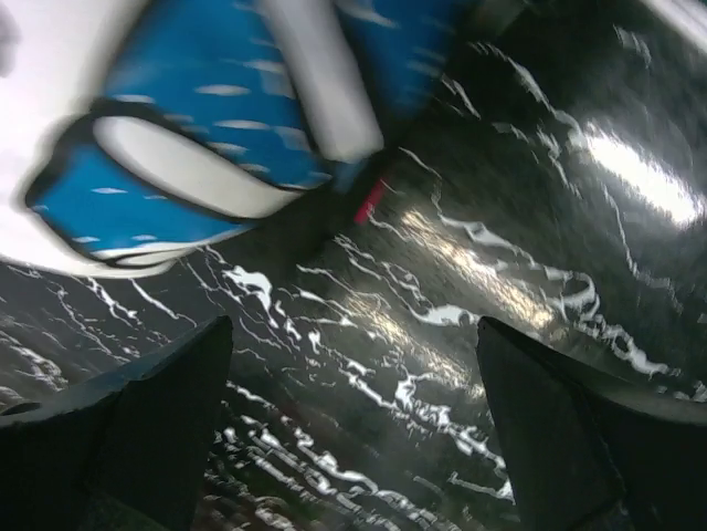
(1) distance camera the point at (x=500, y=362)
Use centimetres. Tell me briefly.
Solution: Roughly 12.4 cm.
(2) distance camera the point at (x=634, y=100)
Use centimetres. Tell me briefly.
Solution: Roughly 18.5 cm.
(3) distance camera the point at (x=642, y=62)
Use centimetres. Tell me briefly.
Solution: Roughly 17.8 cm.
(4) distance camera the point at (x=73, y=272)
Use centimetres. Tell me briefly.
Solution: Roughly 17.3 cm.
